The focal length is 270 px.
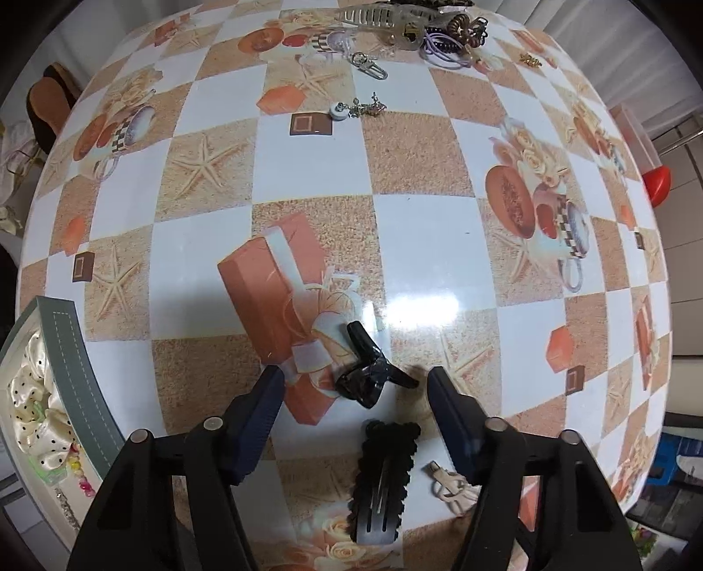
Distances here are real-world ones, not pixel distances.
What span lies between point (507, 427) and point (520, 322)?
0.090m

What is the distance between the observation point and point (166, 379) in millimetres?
114

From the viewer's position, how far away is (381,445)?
0.119 m

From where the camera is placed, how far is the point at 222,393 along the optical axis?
0.118m

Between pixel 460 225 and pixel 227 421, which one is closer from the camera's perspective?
pixel 227 421

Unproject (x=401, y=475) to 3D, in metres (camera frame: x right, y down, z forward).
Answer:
(0.025, 0.092, 0.119)

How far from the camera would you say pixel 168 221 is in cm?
12.2

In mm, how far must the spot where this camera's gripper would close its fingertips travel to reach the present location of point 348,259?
55

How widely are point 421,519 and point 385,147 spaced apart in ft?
0.736

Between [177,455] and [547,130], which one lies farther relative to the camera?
[547,130]

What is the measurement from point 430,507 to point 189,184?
0.778 feet

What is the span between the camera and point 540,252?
0.479 ft

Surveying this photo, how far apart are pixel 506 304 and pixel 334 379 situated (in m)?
0.104

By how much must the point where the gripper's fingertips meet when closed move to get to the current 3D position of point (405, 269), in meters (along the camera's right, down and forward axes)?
(0.026, -0.050, 0.004)

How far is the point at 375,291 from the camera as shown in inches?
5.17

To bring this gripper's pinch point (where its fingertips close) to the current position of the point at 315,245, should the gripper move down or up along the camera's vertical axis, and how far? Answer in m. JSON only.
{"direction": "up", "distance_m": 0.061}

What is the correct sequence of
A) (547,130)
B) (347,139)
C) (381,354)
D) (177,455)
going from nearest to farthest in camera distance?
(177,455), (381,354), (347,139), (547,130)

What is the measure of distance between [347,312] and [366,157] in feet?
0.289

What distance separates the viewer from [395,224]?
0.136 metres

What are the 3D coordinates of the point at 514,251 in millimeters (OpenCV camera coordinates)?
(97, -30, 143)

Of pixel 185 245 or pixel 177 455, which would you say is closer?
pixel 177 455

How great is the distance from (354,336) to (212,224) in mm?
94

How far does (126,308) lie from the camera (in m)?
0.114

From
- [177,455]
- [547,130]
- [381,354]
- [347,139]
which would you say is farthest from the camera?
[547,130]

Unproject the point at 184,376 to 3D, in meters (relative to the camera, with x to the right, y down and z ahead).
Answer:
(-0.088, 0.039, 0.116)

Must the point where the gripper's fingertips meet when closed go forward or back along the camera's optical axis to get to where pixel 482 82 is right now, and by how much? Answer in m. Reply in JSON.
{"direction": "forward", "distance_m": 0.031}

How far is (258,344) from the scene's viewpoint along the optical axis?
4.83 inches
